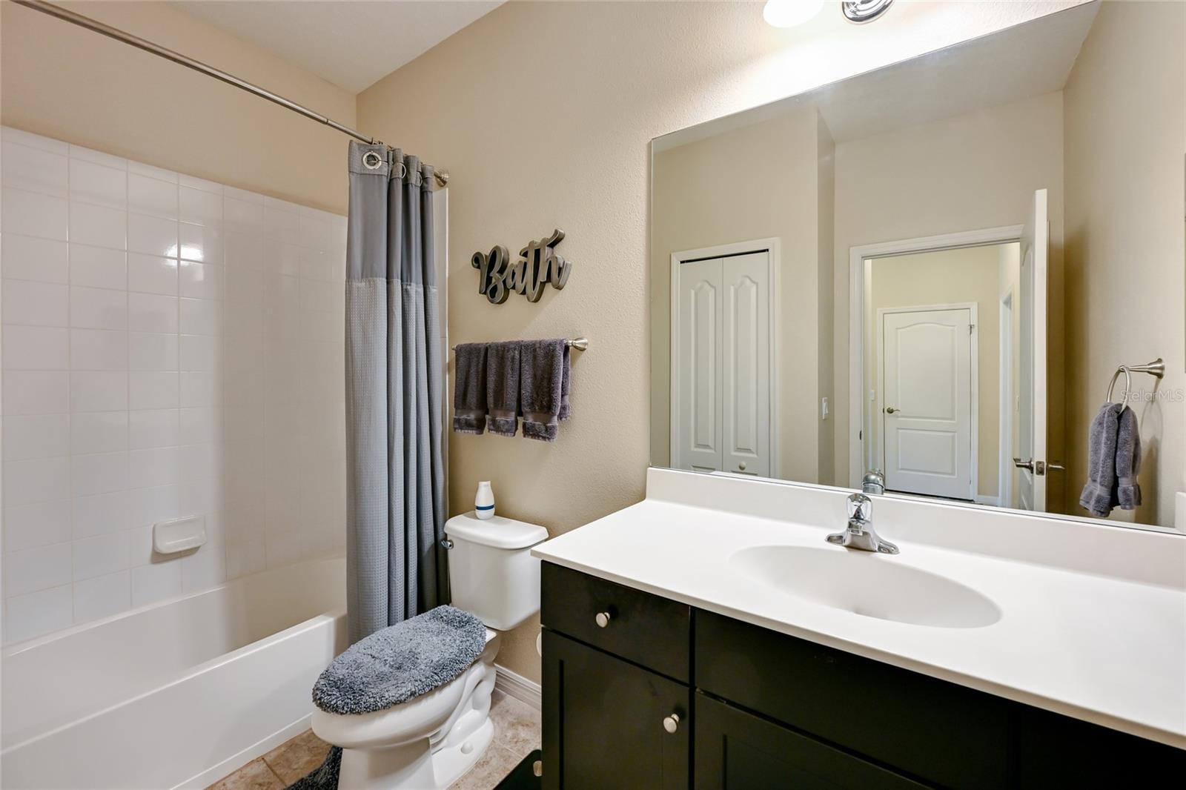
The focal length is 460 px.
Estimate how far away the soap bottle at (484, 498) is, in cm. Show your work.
Edges: (485, 480), (485, 519)
Physical size ≈ 15.5 cm
Size in the image = 519 - 480 = 39 px
Distance from the camera = focal length · physical size / size in the image = 460 · 15.5 / 39 = 182.8 cm
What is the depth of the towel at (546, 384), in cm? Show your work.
Edges: (544, 339), (543, 440)
Physical size ≈ 36.3 cm
Size in the image = √((544 - 543)² + (440 - 339)²) = 101 px
Distance from the camera = focal length · physical size / size in the image = 460 · 36.3 / 101 = 165.3 cm
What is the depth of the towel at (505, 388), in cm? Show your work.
Edges: (504, 341), (503, 436)
Physical size ≈ 36.3 cm
Size in the image = √((504 - 503)² + (436 - 341)²) = 95 px
Distance from the camera = focal length · physical size / size in the image = 460 · 36.3 / 95 = 175.8 cm
